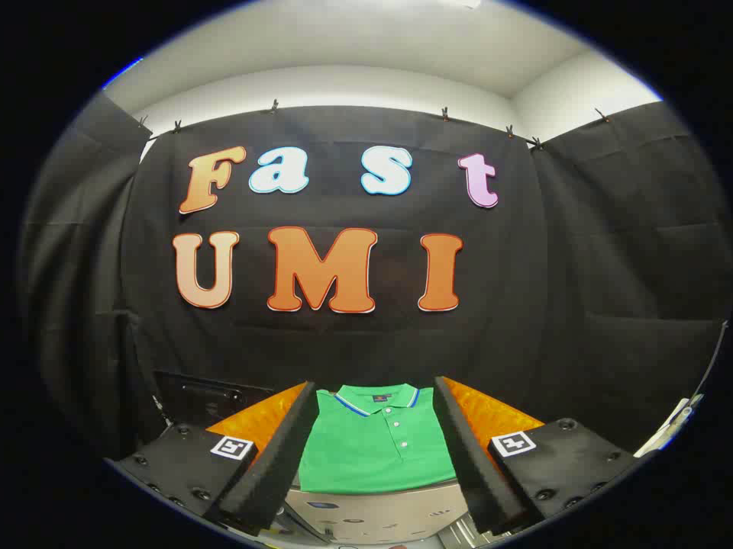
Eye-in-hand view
Query: Point to the shirt. Don't guess: give "missing" if it isn't shown.
Result: <374, 450>
Query: What is the Euclidean distance between the spot at pixel <571, 180> and the spot at pixel <321, 290>? In centimetres, please.
Result: 138
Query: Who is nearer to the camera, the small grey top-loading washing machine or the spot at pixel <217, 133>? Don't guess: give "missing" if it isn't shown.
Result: missing
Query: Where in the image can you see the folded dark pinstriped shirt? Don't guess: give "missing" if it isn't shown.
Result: missing
